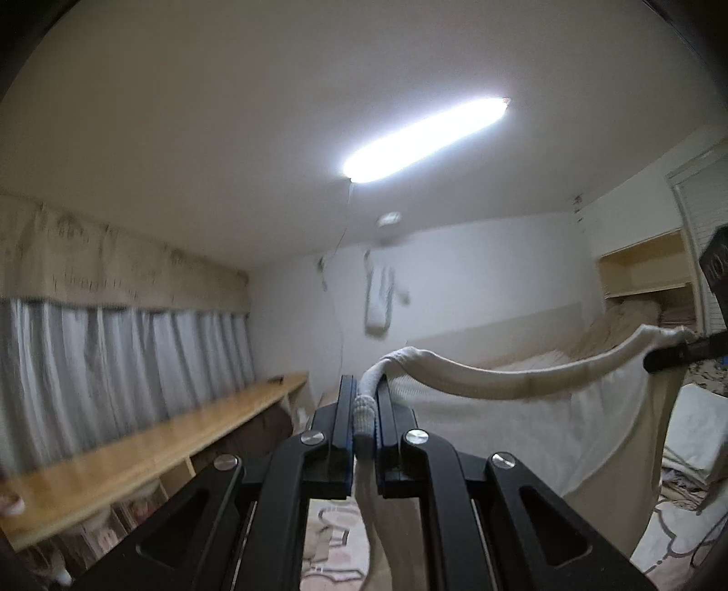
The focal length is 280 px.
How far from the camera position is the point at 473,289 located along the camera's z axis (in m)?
1.435

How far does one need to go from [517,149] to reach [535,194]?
1.668ft

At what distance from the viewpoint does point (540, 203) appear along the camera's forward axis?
122.2cm

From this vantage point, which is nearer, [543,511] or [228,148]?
[543,511]

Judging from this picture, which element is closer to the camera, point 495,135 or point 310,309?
point 495,135

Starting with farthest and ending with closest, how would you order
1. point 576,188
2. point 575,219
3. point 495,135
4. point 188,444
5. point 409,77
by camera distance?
point 575,219 → point 576,188 → point 495,135 → point 188,444 → point 409,77

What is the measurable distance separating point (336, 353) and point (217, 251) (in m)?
0.806

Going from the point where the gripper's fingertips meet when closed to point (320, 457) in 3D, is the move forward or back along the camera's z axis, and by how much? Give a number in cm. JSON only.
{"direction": "back", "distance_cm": 4.9}

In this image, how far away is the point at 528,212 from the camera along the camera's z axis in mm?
1348

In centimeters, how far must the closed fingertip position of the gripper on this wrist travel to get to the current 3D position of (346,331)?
137.2

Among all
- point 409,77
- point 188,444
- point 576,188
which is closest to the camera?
point 409,77

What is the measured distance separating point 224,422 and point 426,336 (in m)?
1.063

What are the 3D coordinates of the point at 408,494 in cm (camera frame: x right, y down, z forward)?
(1.5, 5.7, 7.3)

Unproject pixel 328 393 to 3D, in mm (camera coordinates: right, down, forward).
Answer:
(-180, 442, 1486)

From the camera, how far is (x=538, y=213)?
139.2 centimetres

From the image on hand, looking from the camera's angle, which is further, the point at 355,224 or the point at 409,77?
the point at 355,224

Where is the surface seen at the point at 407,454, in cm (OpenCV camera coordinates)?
(1.5, 4.6, 8.3)

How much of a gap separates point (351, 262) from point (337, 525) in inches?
49.32

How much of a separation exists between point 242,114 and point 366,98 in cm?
27.3

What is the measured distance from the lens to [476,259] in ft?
4.734

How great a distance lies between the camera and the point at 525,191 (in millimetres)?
1066

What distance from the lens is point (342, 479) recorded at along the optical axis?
73 mm

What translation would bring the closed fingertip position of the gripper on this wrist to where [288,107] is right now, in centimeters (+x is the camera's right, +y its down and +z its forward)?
(-15.7, -47.4, 33.8)

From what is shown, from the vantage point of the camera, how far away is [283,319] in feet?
5.060

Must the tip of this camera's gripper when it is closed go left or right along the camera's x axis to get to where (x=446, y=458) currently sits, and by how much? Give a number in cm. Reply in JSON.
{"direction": "right", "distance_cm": 2.6}

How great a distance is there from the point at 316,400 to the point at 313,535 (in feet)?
3.161

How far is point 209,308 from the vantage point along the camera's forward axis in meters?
1.181
